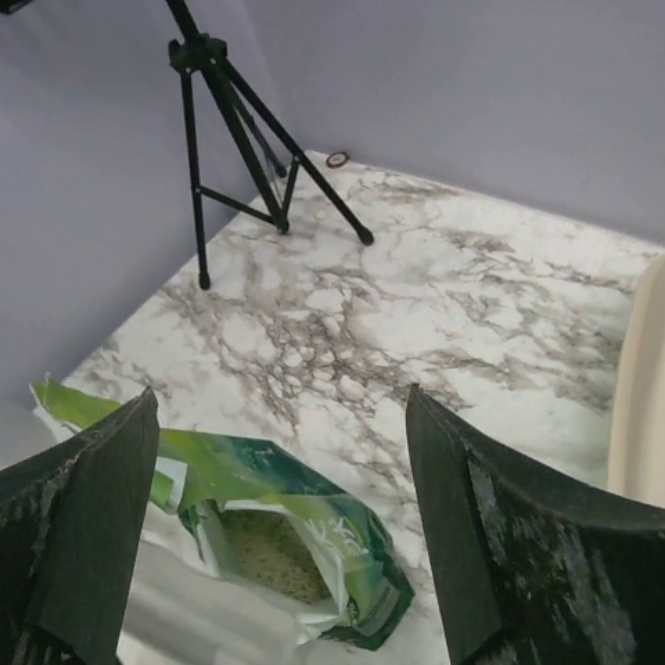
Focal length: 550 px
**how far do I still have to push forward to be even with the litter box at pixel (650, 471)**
Roughly 8.9 cm ahead of the tips.

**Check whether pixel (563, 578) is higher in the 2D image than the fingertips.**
No.

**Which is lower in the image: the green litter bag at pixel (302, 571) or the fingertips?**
The green litter bag at pixel (302, 571) is lower in the image.

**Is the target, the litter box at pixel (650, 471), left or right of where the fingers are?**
Right, that's it.

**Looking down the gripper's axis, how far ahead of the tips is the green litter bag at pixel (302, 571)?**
Still 5.4 cm.

